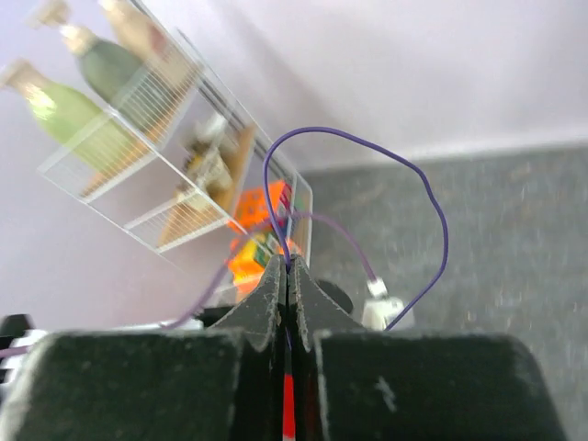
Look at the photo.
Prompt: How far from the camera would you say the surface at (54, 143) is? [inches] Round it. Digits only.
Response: 28

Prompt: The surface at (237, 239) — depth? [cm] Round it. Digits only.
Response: 82

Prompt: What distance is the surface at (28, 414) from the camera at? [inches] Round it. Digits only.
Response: 1

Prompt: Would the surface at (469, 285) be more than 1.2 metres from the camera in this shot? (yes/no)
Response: No

